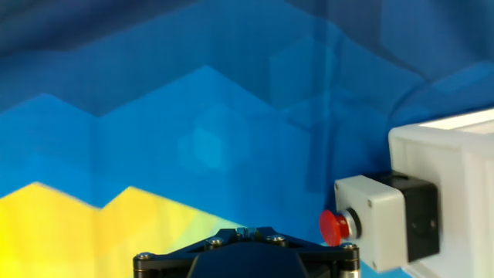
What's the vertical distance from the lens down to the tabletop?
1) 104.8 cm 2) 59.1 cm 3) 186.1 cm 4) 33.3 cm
4
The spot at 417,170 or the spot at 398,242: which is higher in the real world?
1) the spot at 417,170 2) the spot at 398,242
2
